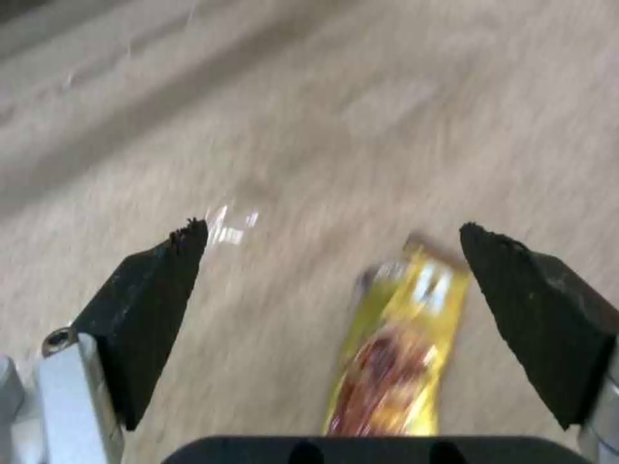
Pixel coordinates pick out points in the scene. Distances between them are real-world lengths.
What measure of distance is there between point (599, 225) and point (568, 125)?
4.69 inches

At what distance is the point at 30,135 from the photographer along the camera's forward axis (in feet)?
1.681

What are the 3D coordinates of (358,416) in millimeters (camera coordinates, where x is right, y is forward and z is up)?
(35, 223, -99)

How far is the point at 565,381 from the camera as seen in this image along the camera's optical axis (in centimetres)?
8.0

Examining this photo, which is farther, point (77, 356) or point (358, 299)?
point (358, 299)

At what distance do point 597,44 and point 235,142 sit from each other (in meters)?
0.517

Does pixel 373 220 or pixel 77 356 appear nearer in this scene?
pixel 77 356

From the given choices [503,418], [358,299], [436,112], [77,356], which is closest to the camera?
[77,356]

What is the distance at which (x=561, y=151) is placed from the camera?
13.65 inches

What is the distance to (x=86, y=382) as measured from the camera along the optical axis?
62mm

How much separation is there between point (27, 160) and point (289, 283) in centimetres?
46.2

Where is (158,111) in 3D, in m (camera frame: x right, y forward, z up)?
(-0.242, 0.498, 0.145)

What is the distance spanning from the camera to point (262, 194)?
374 millimetres

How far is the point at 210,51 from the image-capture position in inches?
22.86

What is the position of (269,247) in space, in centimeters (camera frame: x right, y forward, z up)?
(-4.2, 33.2, -1.2)

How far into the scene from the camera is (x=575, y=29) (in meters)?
0.463

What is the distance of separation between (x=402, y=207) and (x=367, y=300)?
0.097 m

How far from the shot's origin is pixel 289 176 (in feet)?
1.255

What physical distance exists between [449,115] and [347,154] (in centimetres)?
14.0

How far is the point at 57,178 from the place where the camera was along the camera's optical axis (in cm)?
44.5

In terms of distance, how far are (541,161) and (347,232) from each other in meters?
0.225

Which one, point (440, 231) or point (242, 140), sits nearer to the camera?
point (440, 231)

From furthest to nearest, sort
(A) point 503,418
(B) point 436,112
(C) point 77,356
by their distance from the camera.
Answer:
(B) point 436,112 → (A) point 503,418 → (C) point 77,356
